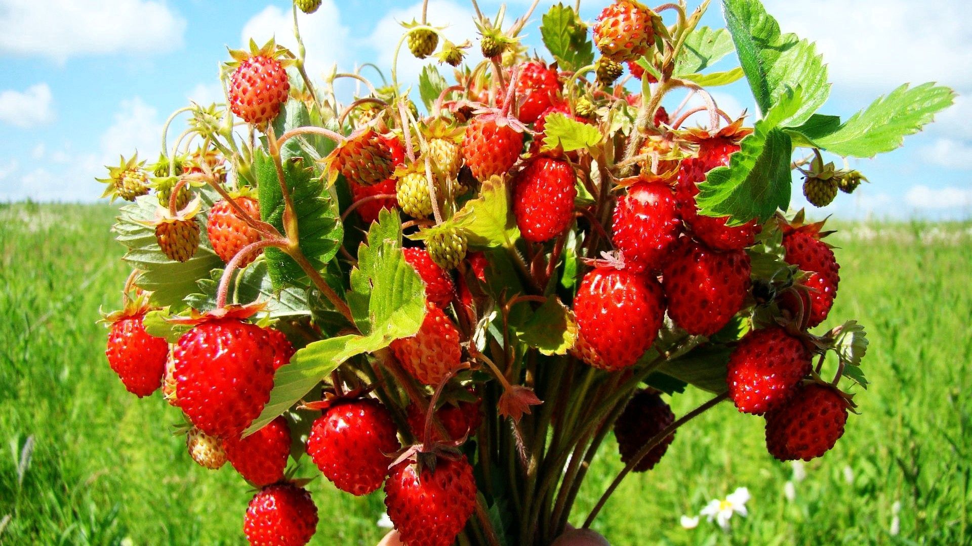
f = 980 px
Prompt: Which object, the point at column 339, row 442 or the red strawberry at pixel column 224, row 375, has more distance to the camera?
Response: The point at column 339, row 442.

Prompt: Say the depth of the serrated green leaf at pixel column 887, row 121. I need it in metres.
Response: 0.147m.

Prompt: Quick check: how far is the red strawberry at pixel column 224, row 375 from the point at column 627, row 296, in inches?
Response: 2.6in.

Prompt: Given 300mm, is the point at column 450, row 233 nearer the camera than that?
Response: Yes.

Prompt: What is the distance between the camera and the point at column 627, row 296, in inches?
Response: 6.5in.

